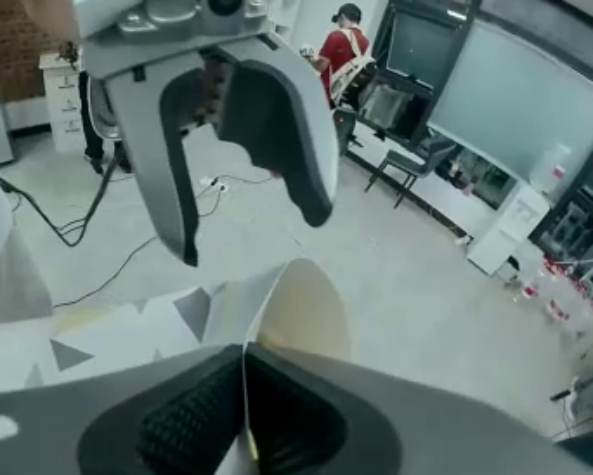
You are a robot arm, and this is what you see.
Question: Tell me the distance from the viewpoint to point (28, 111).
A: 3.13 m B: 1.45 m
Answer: B

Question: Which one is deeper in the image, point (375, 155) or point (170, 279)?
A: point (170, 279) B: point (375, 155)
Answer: B

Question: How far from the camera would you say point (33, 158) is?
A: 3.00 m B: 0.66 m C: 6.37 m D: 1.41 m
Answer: D

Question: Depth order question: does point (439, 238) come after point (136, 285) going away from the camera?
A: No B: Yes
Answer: B

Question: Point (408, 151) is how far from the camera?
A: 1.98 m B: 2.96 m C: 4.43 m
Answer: B

